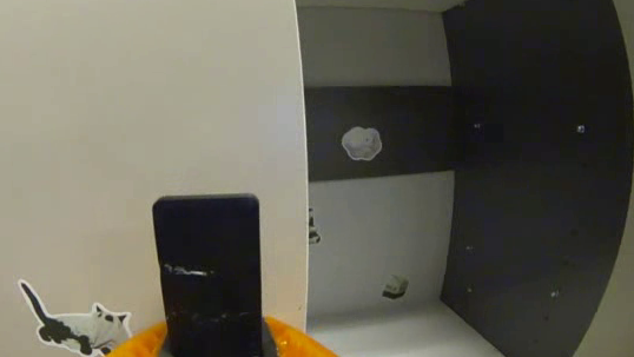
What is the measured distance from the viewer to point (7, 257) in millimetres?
115

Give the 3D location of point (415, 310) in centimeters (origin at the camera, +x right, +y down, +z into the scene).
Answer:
(15.2, 21.3, 50.7)

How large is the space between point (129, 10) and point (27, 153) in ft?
0.241

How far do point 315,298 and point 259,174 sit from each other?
406mm

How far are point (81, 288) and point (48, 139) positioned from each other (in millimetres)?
69

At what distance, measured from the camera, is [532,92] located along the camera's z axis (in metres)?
0.314

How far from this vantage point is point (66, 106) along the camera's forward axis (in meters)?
0.111

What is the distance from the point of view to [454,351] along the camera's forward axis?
15.54 inches

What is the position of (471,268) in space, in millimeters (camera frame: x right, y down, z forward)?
(204, 128, 445)

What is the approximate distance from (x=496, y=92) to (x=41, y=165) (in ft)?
1.334

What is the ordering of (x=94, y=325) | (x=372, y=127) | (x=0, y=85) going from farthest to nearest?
(x=372, y=127) > (x=94, y=325) > (x=0, y=85)

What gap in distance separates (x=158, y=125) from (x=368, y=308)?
1.537 ft

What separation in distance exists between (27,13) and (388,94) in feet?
1.298

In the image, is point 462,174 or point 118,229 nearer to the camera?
point 118,229

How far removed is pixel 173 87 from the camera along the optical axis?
0.118 m

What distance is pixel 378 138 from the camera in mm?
451

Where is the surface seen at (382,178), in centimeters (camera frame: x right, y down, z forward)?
(8.2, 0.1, 46.4)

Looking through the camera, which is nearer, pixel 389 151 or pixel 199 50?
pixel 199 50

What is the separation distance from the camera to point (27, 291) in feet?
0.390

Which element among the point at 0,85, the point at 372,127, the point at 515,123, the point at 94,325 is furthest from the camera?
the point at 372,127

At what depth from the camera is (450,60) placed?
0.444 m

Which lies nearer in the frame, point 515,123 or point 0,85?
point 0,85

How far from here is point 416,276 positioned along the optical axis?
506 mm
